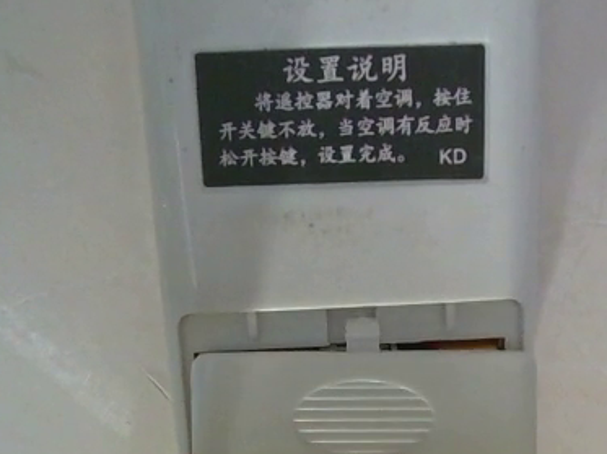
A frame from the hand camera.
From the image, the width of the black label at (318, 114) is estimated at 16 mm.
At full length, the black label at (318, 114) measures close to 36 mm.
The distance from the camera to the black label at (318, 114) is 80 mm.
